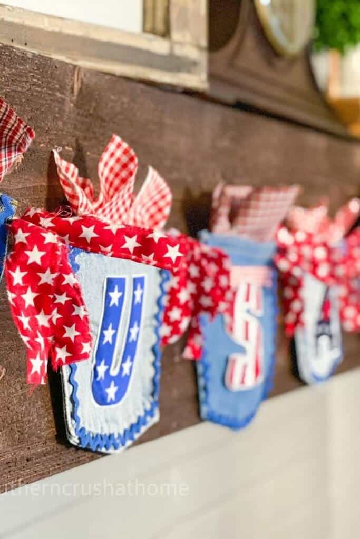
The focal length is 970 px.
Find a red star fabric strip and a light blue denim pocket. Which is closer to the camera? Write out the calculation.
Red star fabric strip: pixel (45, 301), depth ≈ 65.6 cm
Light blue denim pocket: pixel (115, 352), depth ≈ 73.9 cm
Compare the depths: 65.6 < 73.9
Closer: red star fabric strip
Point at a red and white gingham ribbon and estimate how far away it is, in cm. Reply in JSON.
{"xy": [117, 189], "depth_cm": 74.3}
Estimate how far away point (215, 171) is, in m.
0.919
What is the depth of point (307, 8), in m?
1.049
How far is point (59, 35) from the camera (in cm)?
73.3
